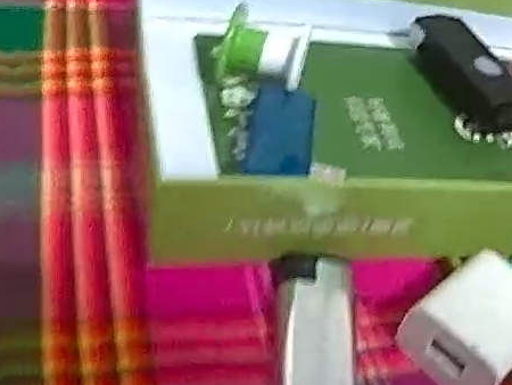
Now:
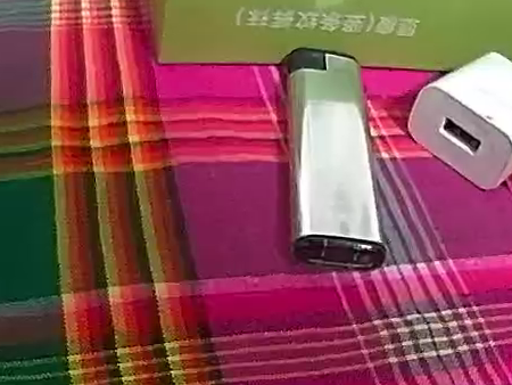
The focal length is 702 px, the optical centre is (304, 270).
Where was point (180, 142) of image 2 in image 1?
[168, 370]
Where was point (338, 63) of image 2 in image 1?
[329, 270]
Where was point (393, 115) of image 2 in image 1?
[383, 322]
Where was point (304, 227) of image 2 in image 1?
out of view
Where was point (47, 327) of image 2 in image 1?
out of view
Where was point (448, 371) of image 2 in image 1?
out of view
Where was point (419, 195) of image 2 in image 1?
out of view
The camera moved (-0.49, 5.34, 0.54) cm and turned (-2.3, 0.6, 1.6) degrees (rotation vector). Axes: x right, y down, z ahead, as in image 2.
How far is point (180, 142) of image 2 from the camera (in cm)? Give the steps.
Match in image 1: (168, 370)
Lens distortion: small
With the camera's turn undone = (168, 370) rotated by (2.3, -0.6, -1.6) degrees = (164, 345)
Parallax in y = 345 − 142 = 203 px
Pixels from centre = 345 − 270 = 75 px
Depth = (focal length × move down − pixels from centre × move ahead) ÷ parallax = (702 × 5.34 − 75 × 0.54) ÷ 203 = (3748.68 − 40.5) ÷ 203 = 3708.18 ÷ 203 = 18.3 cm
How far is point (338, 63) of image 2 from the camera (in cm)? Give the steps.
Match in image 1: (329, 270)
Lens distortion: too large to triangulate
Estimated depth ≈ 20.2 cm
